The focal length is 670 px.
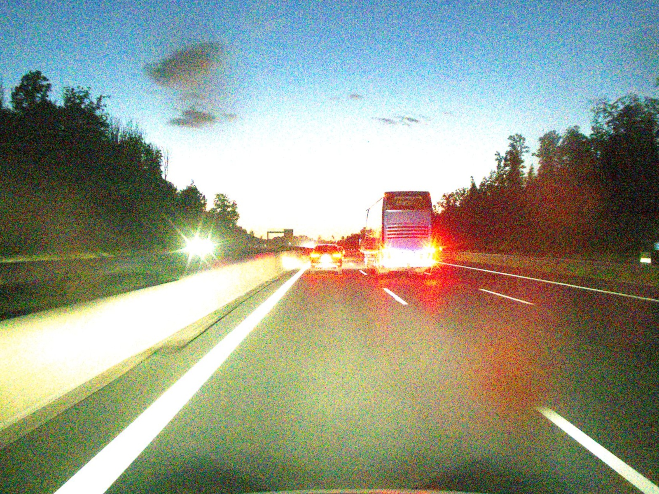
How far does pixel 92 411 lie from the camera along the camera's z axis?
241 inches

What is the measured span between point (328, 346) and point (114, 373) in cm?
346

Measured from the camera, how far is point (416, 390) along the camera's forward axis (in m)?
7.20

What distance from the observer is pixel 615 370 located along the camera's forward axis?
8.39m

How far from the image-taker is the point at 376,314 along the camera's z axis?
1504 cm

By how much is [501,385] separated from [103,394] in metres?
4.26

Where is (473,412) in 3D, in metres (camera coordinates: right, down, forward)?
(1.35, 1.48, 6.23)

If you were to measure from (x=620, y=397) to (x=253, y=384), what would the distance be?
3.91m

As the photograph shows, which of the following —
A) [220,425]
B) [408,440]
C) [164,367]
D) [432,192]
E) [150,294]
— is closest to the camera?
[408,440]

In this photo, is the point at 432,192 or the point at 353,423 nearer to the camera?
the point at 353,423

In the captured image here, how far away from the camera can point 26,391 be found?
20.0 ft

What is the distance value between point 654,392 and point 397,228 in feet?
79.1

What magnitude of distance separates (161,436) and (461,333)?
735cm

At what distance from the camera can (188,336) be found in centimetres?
1161

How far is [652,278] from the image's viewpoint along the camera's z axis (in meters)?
25.6

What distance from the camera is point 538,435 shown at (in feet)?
18.1

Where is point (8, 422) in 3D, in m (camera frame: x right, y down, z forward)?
(-2.66, 1.38, 5.55)

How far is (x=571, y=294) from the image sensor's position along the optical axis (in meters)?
21.0

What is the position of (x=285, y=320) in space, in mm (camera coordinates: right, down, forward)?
(-910, 1437, 13743)

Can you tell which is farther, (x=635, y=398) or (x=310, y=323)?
(x=310, y=323)

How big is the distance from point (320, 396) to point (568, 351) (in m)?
4.73

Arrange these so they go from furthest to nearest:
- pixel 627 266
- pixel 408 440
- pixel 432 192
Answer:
pixel 432 192 → pixel 627 266 → pixel 408 440

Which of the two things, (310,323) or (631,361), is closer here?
(631,361)
